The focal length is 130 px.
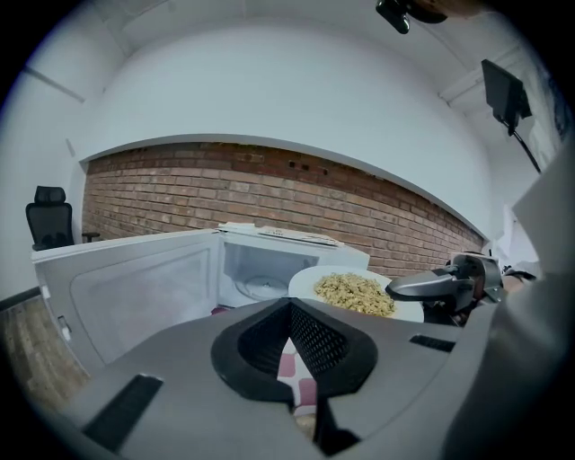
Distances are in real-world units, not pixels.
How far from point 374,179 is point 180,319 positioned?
107.1 cm

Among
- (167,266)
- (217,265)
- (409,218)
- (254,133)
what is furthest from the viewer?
(409,218)

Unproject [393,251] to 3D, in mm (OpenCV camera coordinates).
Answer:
(728, 137, 806)

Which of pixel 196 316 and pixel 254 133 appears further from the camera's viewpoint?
pixel 254 133

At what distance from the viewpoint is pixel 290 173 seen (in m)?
0.71

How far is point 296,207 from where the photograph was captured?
730 millimetres

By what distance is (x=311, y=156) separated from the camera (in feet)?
2.33

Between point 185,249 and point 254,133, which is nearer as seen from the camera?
point 185,249

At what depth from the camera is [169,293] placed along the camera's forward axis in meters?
0.19

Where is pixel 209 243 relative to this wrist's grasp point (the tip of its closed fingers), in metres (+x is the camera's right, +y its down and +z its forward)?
(-0.202, -0.025, 0.197)

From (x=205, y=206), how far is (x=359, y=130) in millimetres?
943

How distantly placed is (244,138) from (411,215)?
1190 millimetres

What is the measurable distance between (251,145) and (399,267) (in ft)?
4.21

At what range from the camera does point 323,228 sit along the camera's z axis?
2.466 feet

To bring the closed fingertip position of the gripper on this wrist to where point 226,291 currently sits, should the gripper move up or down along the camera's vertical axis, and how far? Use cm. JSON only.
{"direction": "down", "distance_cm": 13.9}

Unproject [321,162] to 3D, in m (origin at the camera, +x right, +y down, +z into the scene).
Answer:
(0.186, -0.397, 0.716)

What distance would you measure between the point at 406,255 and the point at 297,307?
1.15 metres

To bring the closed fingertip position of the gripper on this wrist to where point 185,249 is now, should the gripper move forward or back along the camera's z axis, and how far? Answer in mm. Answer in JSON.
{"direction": "forward", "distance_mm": 120}

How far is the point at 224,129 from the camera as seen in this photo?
0.53 meters

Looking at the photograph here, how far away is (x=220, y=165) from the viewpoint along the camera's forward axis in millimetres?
679

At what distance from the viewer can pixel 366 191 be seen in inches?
29.57

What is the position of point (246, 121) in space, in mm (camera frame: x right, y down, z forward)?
(-203, -533, 538)

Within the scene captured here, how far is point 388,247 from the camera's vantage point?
800mm

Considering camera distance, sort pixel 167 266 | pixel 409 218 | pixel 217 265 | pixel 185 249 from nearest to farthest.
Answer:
pixel 167 266, pixel 185 249, pixel 217 265, pixel 409 218

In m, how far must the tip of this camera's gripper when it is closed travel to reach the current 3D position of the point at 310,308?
0.02

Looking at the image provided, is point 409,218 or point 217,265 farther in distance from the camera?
point 409,218

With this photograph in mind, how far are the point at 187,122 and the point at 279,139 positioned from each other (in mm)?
531
